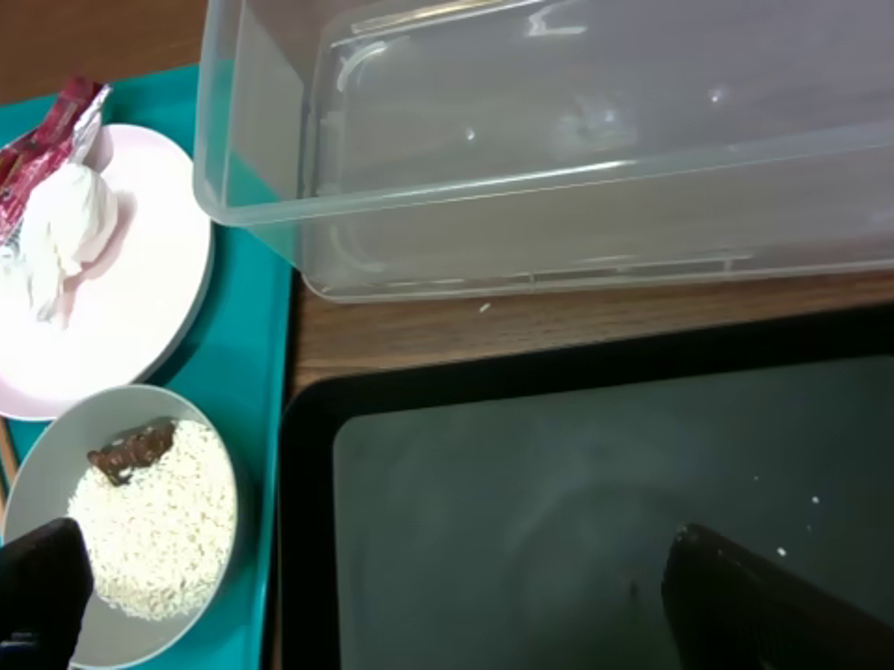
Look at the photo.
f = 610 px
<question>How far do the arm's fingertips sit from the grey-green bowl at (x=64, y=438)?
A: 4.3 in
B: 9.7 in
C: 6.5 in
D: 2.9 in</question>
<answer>B: 9.7 in</answer>
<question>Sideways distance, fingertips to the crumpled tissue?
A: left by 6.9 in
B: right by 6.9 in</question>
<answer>A: left by 6.9 in</answer>
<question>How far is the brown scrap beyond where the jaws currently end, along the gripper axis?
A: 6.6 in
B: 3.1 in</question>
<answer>A: 6.6 in</answer>
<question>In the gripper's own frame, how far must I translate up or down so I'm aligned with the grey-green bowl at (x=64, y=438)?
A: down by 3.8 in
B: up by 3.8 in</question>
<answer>A: down by 3.8 in</answer>
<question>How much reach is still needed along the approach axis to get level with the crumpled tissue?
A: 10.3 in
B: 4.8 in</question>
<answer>A: 10.3 in</answer>
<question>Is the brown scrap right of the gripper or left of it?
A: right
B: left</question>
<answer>B: left</answer>
